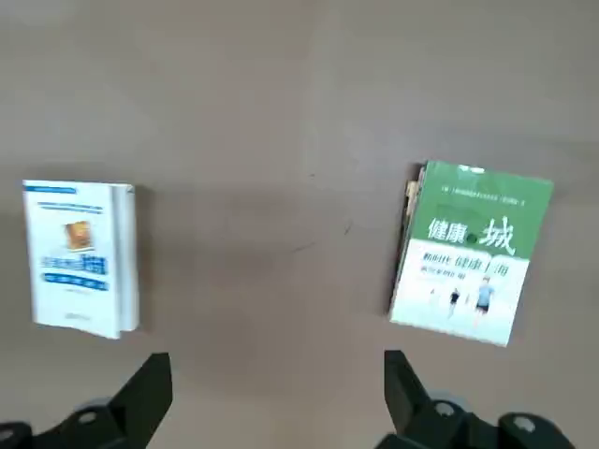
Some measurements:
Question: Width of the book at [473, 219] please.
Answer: 17.8 cm

